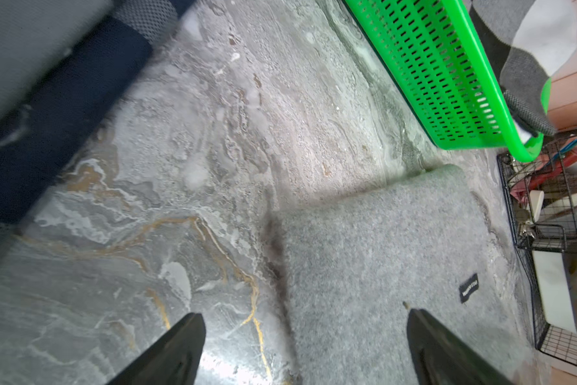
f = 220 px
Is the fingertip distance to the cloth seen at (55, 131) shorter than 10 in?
Yep.
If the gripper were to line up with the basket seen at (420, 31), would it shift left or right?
Right, judging by the image.
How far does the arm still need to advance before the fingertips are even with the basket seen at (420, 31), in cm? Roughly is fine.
About 20 cm along the axis.
